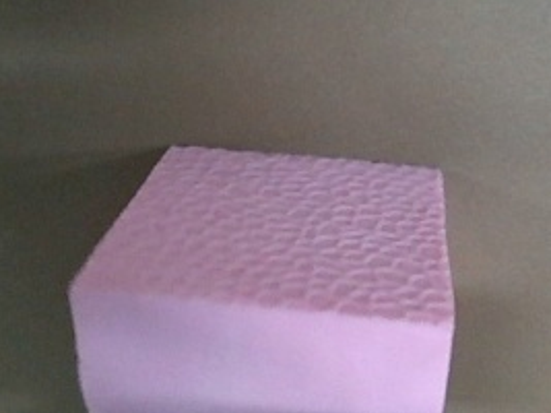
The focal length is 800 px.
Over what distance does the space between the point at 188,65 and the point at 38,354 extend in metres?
0.086

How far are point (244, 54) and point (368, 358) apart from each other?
73 millimetres

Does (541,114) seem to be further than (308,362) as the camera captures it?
Yes

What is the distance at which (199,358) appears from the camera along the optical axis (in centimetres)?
12.3

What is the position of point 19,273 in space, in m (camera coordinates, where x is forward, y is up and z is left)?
(0.193, -0.016, 0.060)

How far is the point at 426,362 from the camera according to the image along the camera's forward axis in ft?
0.383

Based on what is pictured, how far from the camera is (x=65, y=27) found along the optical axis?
0.547ft

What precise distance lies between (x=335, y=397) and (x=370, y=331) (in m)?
0.013

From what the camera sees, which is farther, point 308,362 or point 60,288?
point 60,288

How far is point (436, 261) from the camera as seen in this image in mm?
132

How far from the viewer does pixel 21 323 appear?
0.654 feet

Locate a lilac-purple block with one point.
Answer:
(267, 362)

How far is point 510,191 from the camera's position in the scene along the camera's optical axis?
168 millimetres

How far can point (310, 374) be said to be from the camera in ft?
0.397

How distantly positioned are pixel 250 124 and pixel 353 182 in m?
0.026

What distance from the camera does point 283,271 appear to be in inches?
5.01

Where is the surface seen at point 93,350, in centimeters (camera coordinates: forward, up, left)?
(12.5, -2.2, 2.8)

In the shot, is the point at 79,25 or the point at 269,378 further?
the point at 79,25
